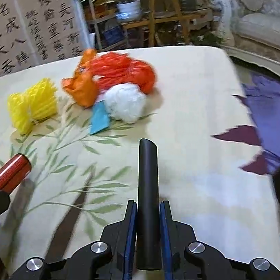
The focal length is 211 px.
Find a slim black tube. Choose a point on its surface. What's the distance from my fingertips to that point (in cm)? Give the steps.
Where the fingertips would meet: at (150, 214), depth ≈ 12.9 cm
Slim black tube: at (147, 194), depth ≈ 12.6 cm
Ahead = object depth - fingertip depth = 12.6 - 12.9 = -0.3 cm
Right of the fingertips ≈ -0.2 cm
Down from the fingertips ≈ -1.3 cm
Distance = √(ahead² + right² + down²) = √((-0.3)² + (-0.2)² + (-1.3)²) = 1.3 cm
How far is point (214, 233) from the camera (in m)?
0.13
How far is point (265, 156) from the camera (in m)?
0.17
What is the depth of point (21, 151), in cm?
22.3
